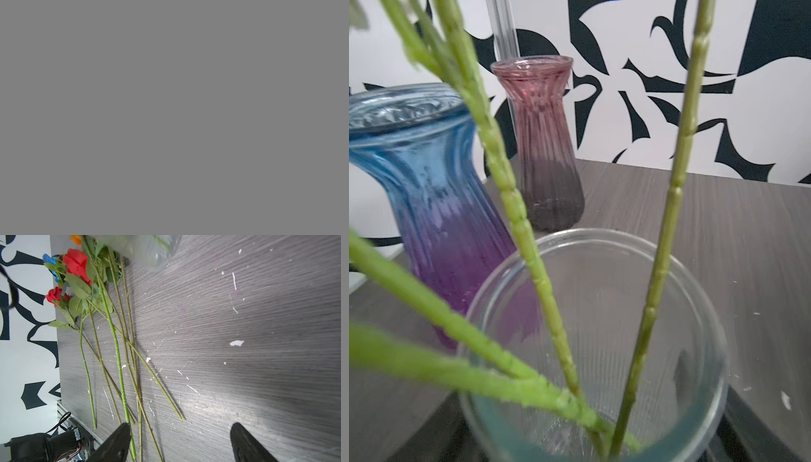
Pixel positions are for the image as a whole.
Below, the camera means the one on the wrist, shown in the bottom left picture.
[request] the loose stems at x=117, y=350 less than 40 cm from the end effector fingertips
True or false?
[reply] true
